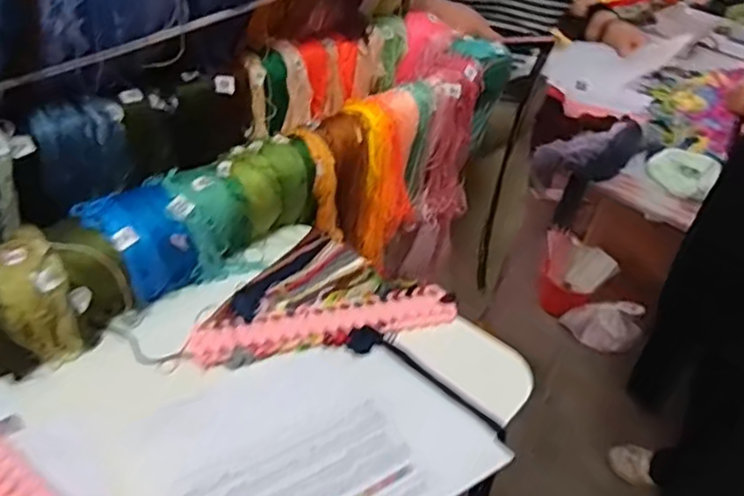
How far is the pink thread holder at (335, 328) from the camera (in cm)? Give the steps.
Edges: (182, 350), (456, 305)
True size ≈ 30.5 cm
Size in pixels = √((456 − 182)² + (350 − 305)²) = 278 px
Focal length ≈ 620 px
Depth = focal length × true size / size in pixels = 620 × 30.5 / 278 = 68.0 cm
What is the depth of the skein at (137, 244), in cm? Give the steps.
Edges: (113, 194), (165, 295)
True size ≈ 12.7 cm
Size in pixels = √((165 − 113)² + (295 − 194)²) = 114 px
Depth = focal length × true size / size in pixels = 620 × 12.7 / 114 = 69.1 cm
